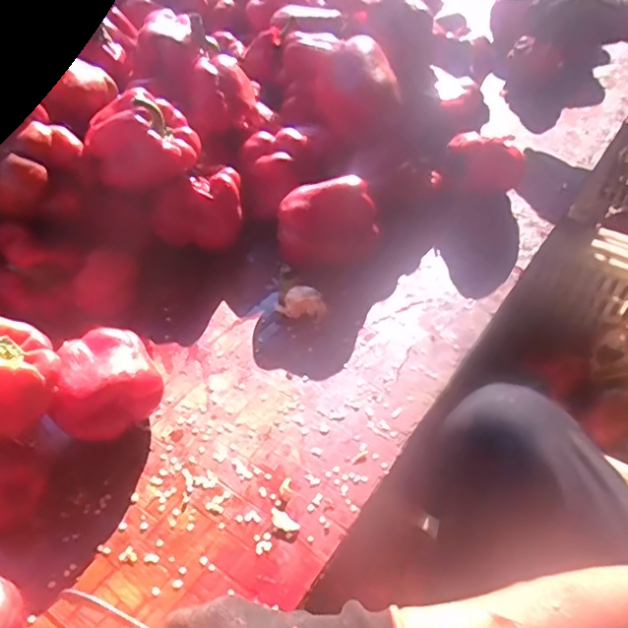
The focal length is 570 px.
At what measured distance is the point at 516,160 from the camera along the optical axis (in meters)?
0.697

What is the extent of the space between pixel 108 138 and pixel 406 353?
0.364 metres

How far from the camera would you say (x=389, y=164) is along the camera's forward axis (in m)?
0.706

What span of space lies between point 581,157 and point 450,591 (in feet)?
2.152

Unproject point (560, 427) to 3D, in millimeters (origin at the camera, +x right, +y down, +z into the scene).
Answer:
(176, 81, 410)

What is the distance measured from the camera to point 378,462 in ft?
1.593

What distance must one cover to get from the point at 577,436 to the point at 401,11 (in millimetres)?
608

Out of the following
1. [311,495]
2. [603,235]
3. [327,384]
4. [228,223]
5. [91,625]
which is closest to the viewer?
[91,625]

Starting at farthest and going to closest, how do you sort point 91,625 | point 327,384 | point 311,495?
1. point 327,384
2. point 311,495
3. point 91,625

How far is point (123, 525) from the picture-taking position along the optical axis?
44.3 cm

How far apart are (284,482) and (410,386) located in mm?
153

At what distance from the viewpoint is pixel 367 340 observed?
22.91 inches

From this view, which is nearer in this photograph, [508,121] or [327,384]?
[327,384]

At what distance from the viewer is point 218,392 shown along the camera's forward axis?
0.531 m

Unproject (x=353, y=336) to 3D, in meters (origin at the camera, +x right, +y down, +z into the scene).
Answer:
(0.041, 0.023, 0.588)

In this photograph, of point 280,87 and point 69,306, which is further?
point 280,87

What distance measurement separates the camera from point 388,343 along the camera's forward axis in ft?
1.892

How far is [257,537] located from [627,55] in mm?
1101

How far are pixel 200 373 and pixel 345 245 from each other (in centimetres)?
21.5

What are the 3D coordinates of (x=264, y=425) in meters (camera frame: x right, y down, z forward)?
(-0.044, 0.099, 0.508)

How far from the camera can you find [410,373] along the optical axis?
550 mm

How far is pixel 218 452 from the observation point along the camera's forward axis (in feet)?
1.596
